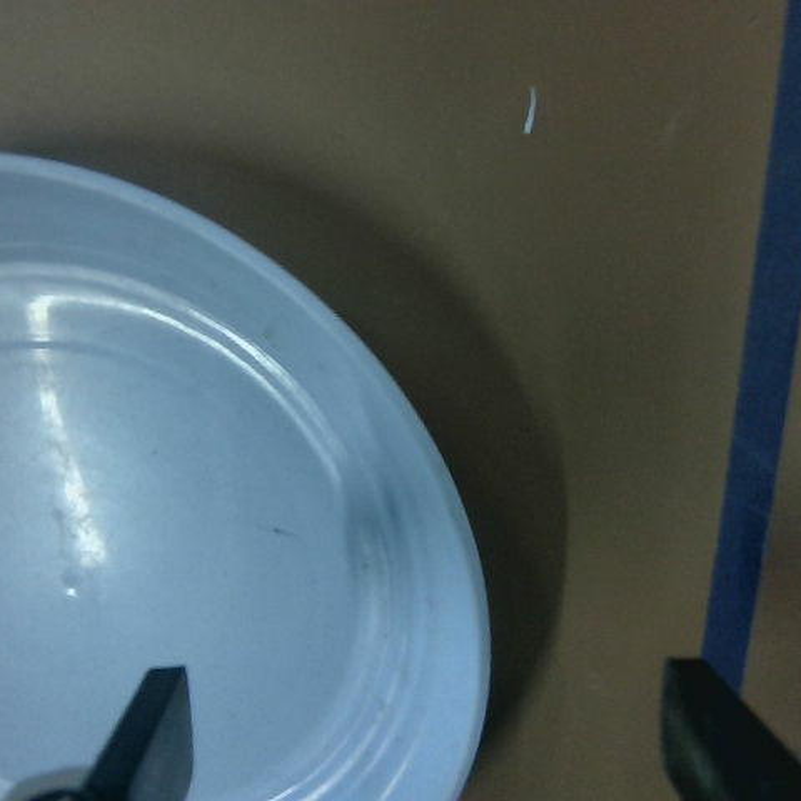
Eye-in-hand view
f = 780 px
Sideways, where's the white plate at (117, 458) compared to the fingertips (centimeters)?
left 6.8
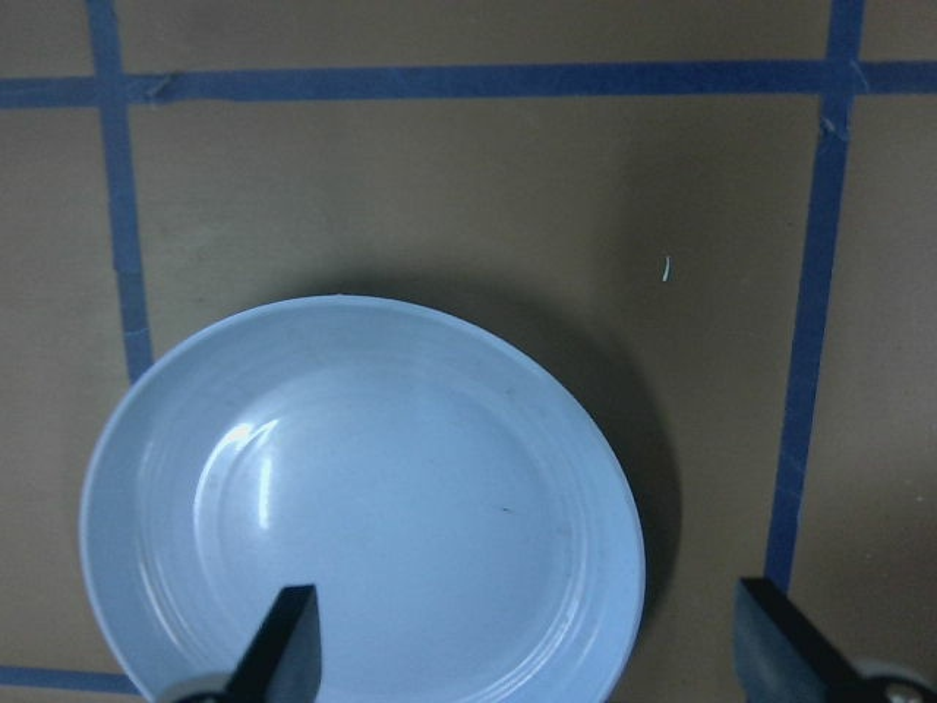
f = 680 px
Sideways, where's the white plate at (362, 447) compared to the fingertips (centimeters)?
left 5.2
